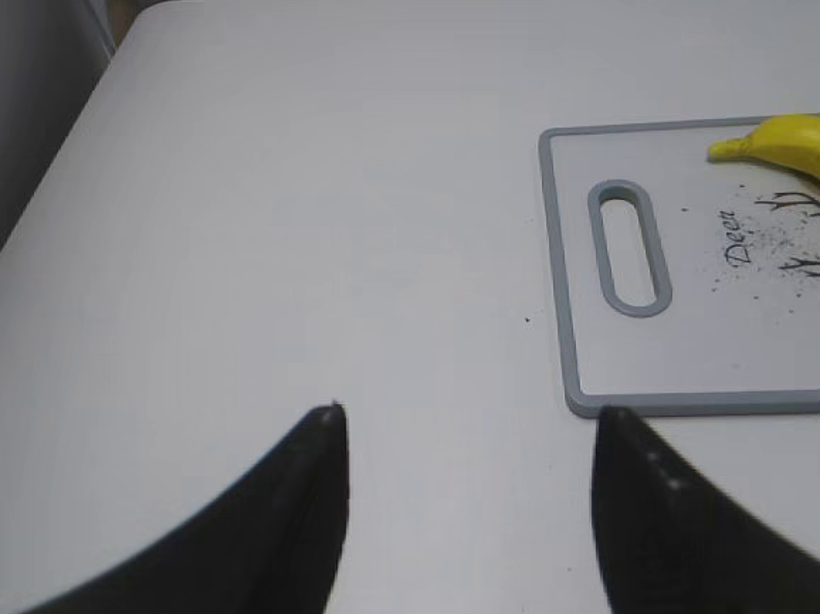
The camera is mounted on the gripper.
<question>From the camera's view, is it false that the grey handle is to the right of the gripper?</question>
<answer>no</answer>
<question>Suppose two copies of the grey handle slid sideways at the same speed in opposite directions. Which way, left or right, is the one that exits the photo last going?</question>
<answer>left</answer>
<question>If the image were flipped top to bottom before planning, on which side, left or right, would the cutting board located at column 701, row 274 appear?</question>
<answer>right</answer>
